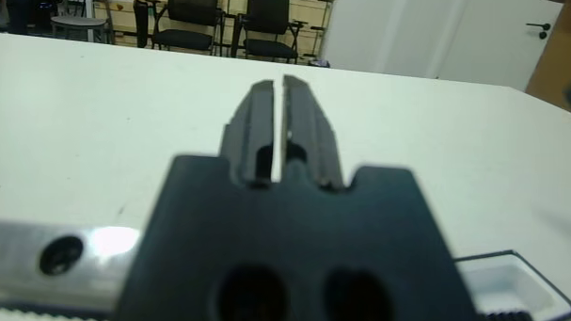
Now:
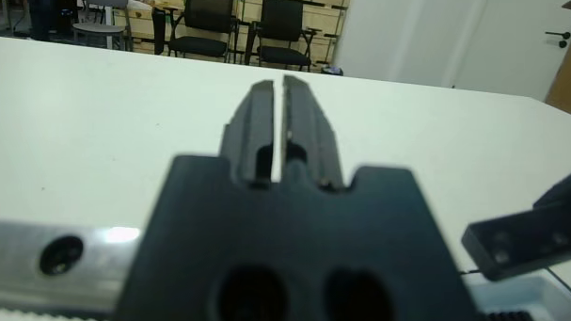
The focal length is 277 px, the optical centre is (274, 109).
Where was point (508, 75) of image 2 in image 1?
[490, 66]
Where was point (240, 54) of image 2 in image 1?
[226, 47]
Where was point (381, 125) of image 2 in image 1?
[362, 116]
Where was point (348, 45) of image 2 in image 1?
[334, 37]
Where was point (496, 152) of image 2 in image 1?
[474, 141]
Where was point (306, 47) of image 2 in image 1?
[292, 40]
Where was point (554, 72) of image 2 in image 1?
[534, 62]
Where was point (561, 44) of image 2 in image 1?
[541, 35]
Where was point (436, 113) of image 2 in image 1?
[417, 104]
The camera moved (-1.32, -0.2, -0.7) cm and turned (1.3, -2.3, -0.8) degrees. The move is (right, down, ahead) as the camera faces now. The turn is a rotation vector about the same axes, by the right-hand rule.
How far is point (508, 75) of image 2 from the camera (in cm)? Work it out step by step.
In image 1: (490, 66)
Lens distortion: small
Without the rotation = (490, 66) rotated by (-1.3, 2.3, 0.8) degrees = (508, 74)
Parallax in y = 74 - 75 = -1 px, too small to triangulate
Depth by eye ≈ 207.3 cm
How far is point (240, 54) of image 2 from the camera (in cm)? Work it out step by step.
In image 1: (226, 47)
Lens distortion: small
Without the rotation = (226, 47) rotated by (-1.3, 2.3, 0.8) degrees = (238, 53)
Parallax in x = 238 - 240 = -2 px, too small to triangulate
Depth by eye ≈ 253.9 cm
